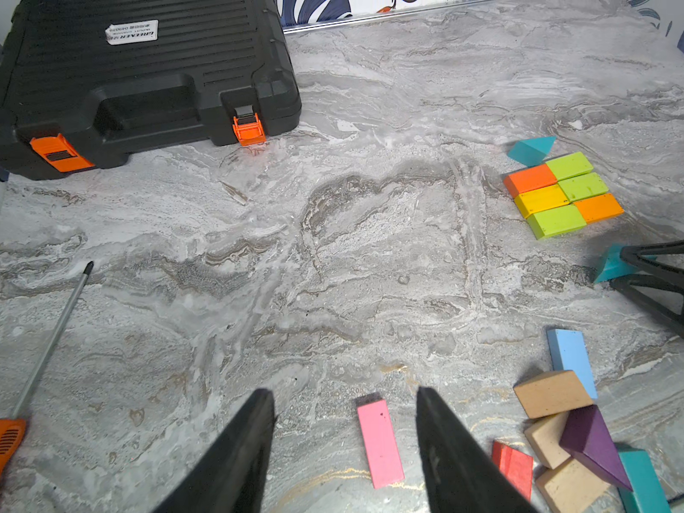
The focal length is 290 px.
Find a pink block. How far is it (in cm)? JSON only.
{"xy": [379, 441], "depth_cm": 26.3}
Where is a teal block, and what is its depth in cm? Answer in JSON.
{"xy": [609, 269], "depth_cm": 33.0}
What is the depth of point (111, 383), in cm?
29.0
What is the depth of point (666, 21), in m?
0.578
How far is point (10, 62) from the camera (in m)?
0.360
